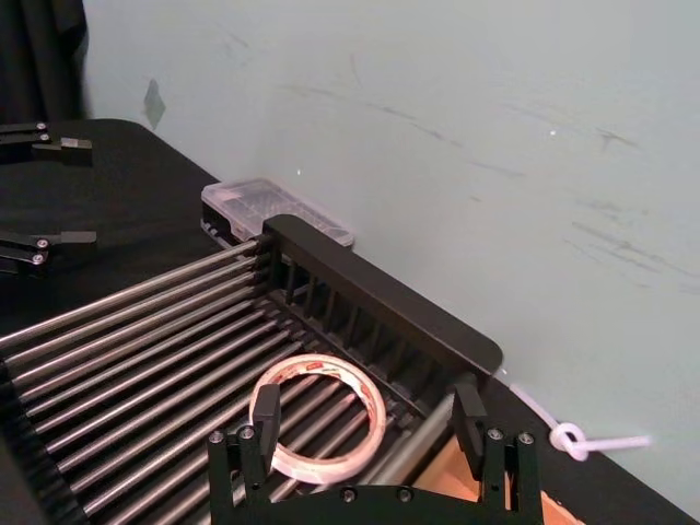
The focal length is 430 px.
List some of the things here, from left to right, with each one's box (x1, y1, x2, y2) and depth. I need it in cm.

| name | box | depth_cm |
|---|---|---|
| black metal roller rack | [0, 215, 502, 524] | 28.5 |
| clear plastic box | [201, 178, 354, 246] | 44.8 |
| roll of tape | [252, 354, 386, 485] | 25.5 |
| orange box | [413, 438, 583, 525] | 29.6 |
| white cable tie | [510, 384, 652, 462] | 33.6 |

